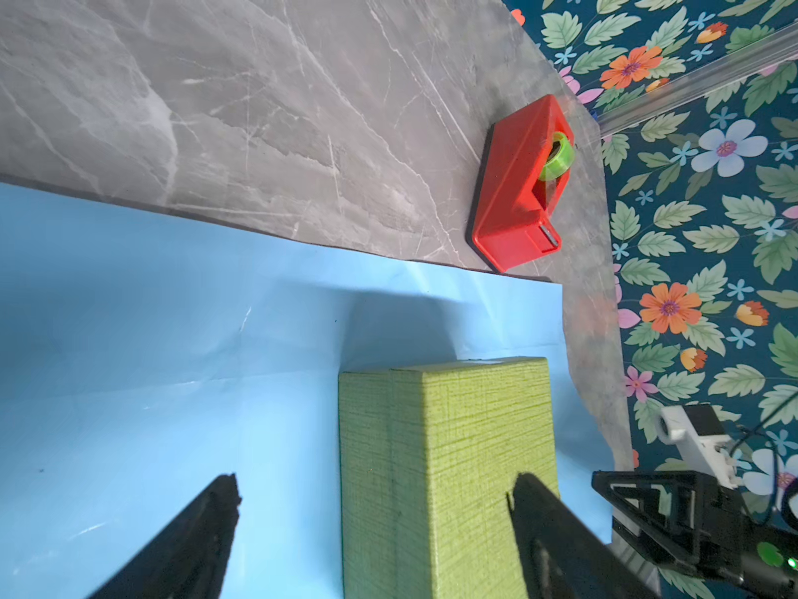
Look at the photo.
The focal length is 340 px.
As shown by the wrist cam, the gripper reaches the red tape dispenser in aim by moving up.
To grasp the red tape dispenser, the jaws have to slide right.
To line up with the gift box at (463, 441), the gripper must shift right.
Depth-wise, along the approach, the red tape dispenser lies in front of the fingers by 261 millimeters.
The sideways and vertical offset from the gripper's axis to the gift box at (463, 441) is 43 millimeters to the right and 45 millimeters down.
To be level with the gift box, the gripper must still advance 58 millimeters.
